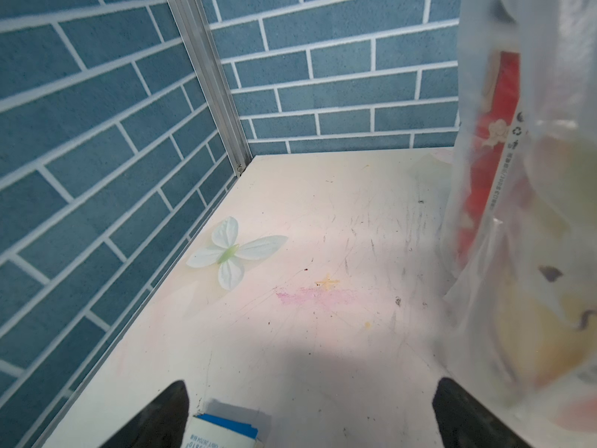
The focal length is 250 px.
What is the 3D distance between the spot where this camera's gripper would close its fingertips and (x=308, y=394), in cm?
9.4

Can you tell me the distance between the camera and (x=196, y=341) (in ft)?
0.716

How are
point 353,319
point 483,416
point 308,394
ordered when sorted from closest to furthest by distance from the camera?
point 483,416
point 308,394
point 353,319

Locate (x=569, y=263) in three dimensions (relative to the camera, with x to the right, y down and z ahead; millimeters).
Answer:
(91, 12, 79)

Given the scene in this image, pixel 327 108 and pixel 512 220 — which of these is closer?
pixel 512 220

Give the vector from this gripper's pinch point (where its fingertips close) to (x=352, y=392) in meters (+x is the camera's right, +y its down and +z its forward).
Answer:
(0.032, 0.051, 0.072)

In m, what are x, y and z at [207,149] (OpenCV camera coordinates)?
(-0.152, -0.115, 0.440)

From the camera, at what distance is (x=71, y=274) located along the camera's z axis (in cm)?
26.7

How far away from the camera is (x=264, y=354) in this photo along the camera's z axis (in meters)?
0.195

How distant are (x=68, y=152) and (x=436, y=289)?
37.0 cm

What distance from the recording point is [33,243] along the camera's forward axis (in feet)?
0.790

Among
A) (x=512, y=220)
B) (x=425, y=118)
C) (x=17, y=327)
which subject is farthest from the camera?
(x=425, y=118)

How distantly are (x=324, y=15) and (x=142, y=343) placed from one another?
38.7cm

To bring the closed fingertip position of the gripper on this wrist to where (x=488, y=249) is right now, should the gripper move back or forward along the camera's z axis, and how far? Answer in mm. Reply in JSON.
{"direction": "forward", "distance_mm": 21}

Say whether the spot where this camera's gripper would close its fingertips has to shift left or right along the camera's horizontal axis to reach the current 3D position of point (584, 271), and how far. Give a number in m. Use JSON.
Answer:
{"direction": "right", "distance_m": 0.086}

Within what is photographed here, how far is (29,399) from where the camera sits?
232 millimetres

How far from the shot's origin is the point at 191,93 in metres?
0.404

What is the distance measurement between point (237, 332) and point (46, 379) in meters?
0.199

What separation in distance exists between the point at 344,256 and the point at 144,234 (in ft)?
0.863

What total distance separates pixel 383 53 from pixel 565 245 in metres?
0.318

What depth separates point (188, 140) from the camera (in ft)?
1.319

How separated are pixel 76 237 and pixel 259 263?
0.619ft

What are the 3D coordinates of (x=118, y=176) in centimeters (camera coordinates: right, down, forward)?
(-21.0, -5.1, 31.0)

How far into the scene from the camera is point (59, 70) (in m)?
0.258

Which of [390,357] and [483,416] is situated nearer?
[483,416]

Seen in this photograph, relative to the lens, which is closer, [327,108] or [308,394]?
[308,394]

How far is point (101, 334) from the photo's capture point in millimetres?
291
